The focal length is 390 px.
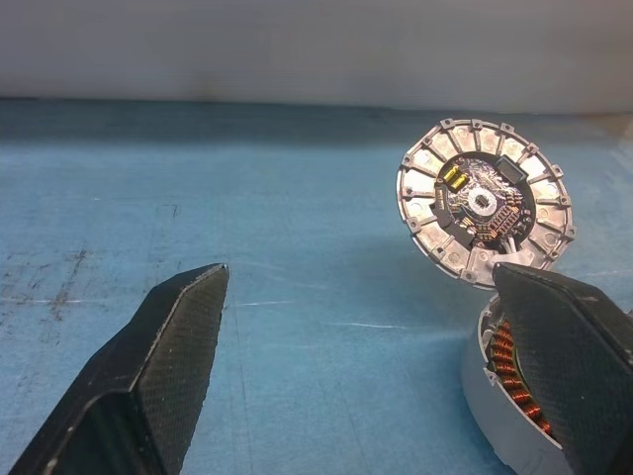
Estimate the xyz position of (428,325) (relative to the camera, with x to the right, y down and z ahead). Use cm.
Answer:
(5.9, 4.4, 20.8)

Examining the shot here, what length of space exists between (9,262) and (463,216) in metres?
0.257

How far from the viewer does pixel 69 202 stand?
283 mm

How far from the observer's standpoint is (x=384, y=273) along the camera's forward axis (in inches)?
9.57

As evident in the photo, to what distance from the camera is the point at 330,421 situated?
0.513 ft

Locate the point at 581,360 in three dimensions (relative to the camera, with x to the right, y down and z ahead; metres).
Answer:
(0.049, 0.022, 0.072)

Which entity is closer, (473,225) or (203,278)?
(203,278)

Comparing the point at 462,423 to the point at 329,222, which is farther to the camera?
the point at 329,222

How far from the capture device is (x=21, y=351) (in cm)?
17.1

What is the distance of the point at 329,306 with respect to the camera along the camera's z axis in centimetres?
21.4

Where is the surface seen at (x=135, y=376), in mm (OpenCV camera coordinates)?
(-29, 21, 60)

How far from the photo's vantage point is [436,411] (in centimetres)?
16.4

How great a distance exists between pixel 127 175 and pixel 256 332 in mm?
213

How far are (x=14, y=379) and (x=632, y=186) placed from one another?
1.807 ft

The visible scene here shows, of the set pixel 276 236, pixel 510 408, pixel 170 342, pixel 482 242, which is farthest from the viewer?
pixel 276 236

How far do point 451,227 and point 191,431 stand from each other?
158 mm

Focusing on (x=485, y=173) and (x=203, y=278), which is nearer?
(x=203, y=278)

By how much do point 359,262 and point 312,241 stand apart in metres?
0.037

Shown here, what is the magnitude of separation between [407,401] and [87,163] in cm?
32.7

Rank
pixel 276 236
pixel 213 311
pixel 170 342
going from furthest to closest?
1. pixel 276 236
2. pixel 213 311
3. pixel 170 342

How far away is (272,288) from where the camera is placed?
22.3 centimetres

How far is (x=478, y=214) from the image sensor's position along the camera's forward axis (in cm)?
20.0

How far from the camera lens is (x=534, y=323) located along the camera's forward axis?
0.088 metres
